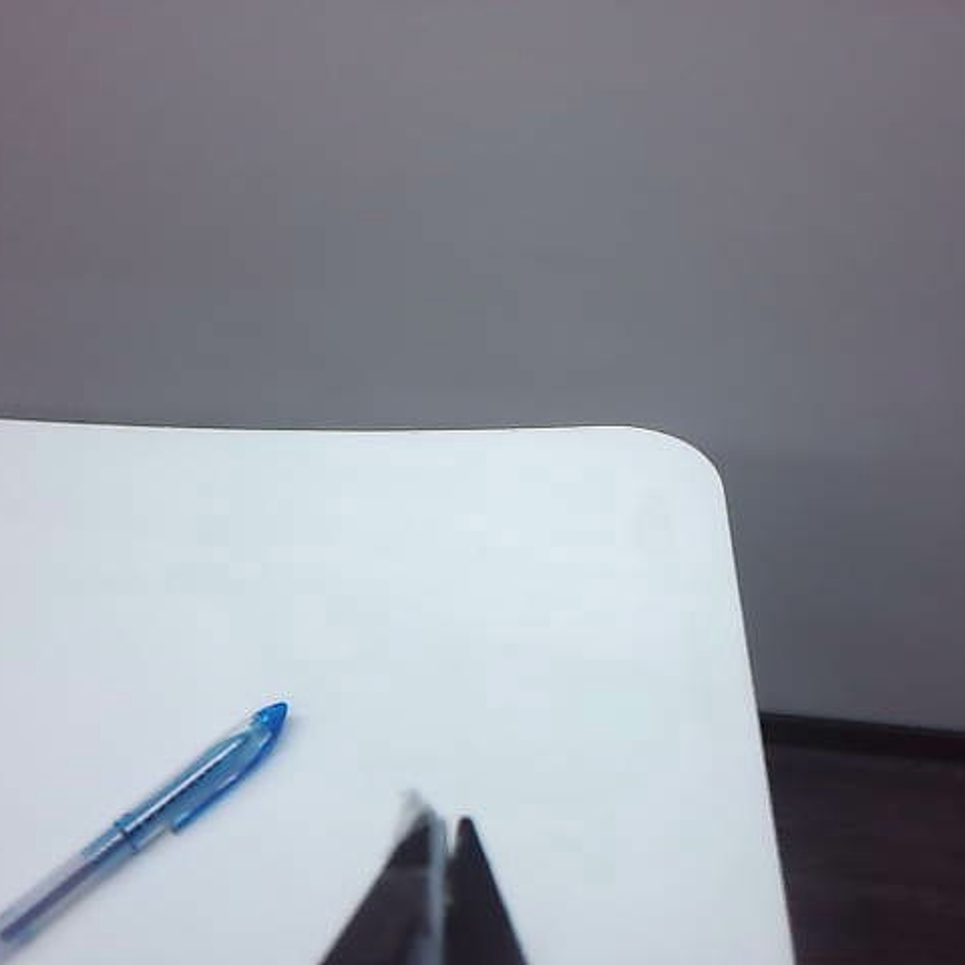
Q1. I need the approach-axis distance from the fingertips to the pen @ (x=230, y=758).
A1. Looks like 0.163 m.

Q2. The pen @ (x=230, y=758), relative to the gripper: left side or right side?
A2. Easy: left.

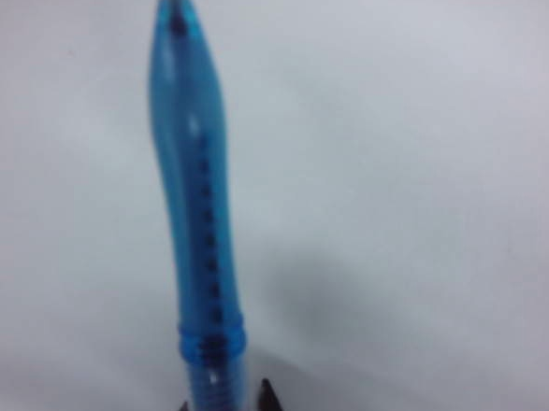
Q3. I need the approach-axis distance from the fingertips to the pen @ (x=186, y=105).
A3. Looks like 0.052 m.

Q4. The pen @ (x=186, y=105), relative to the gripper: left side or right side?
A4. Easy: left.

